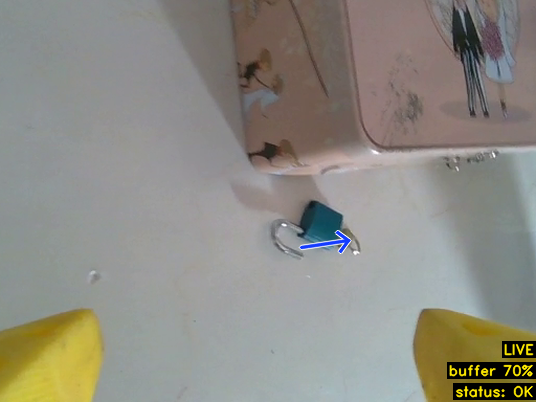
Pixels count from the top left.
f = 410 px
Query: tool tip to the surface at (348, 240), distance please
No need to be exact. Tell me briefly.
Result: About 19 centimeters straight-line.
